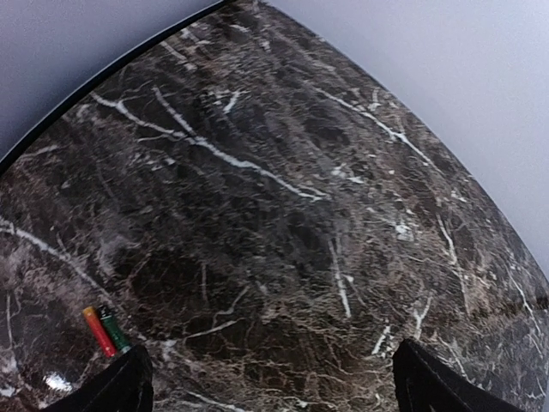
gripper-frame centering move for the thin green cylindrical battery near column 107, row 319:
left: 13.0 cm and down: 7.5 cm
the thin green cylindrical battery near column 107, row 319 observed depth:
19.9 cm
